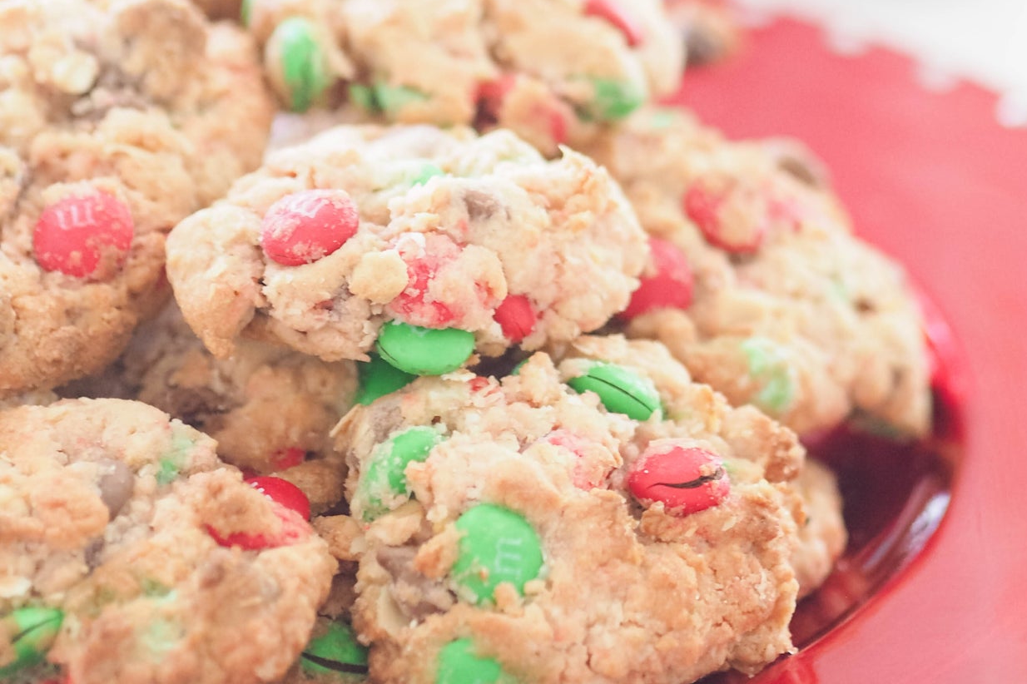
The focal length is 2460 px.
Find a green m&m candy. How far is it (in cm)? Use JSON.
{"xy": [494, 552], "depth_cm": 32.4}
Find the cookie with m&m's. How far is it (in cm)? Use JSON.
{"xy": [573, 541], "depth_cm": 32.7}
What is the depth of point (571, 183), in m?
0.349
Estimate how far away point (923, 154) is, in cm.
44.3
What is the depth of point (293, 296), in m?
0.332
